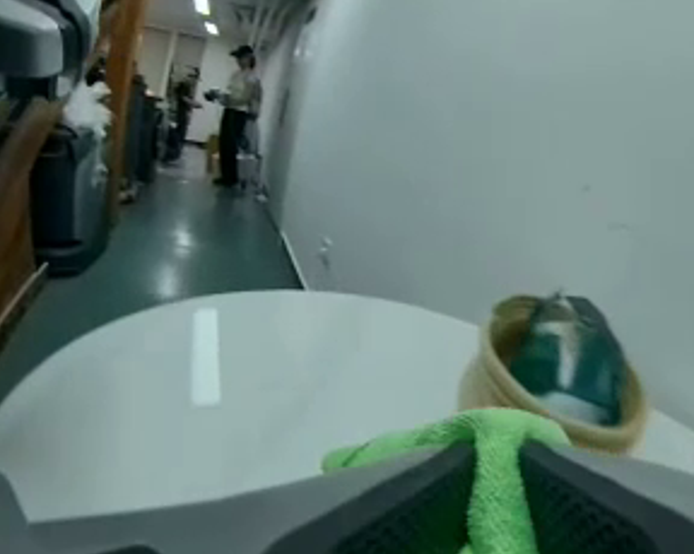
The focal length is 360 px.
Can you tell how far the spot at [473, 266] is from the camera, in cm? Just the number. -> 68.9
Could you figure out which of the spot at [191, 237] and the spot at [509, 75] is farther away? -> spot at [191, 237]
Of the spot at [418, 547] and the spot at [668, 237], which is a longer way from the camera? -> spot at [668, 237]
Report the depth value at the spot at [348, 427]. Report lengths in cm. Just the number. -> 28.2
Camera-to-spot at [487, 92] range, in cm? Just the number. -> 66.6
